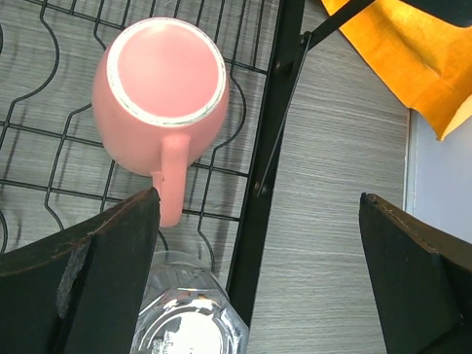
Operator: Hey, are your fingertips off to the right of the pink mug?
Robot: Yes
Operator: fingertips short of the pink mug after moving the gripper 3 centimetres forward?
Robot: Yes
